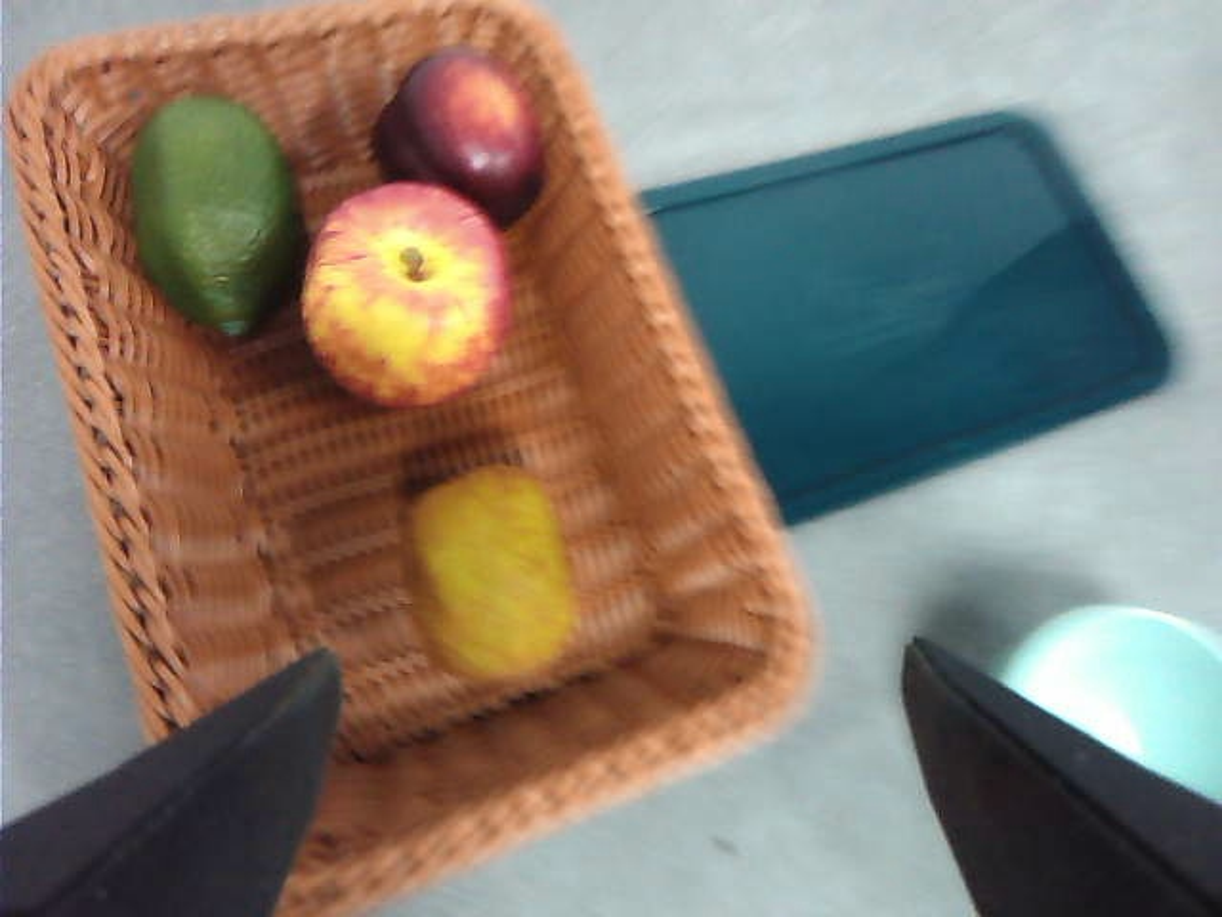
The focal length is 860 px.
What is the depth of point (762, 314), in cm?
39.0
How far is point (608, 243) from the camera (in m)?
0.322
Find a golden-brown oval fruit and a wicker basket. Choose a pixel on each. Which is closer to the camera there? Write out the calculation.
Golden-brown oval fruit: pixel (489, 564), depth: about 27.3 cm
Wicker basket: pixel (249, 488), depth: about 31.4 cm
Depths: 27.3 < 31.4
Answer: golden-brown oval fruit
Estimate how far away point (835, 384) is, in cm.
38.5
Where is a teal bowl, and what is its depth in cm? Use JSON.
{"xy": [1121, 673], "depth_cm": 36.2}
